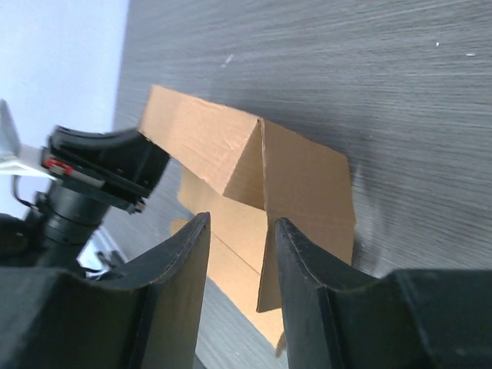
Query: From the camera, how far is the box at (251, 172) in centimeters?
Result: 17.5cm
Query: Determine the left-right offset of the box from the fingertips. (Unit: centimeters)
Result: right: 0.5cm
